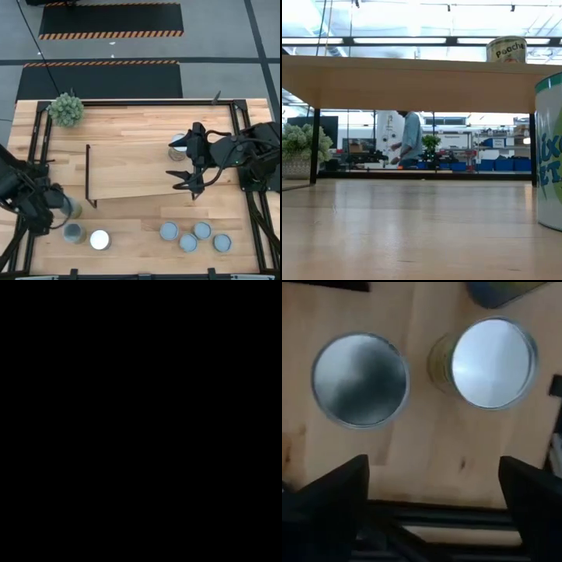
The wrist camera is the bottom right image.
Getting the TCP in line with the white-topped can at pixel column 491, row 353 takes 1.8 inches to the right and 1.6 inches up.
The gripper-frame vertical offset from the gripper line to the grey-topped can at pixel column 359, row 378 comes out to 1.0 inches up.
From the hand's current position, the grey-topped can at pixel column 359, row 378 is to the left.
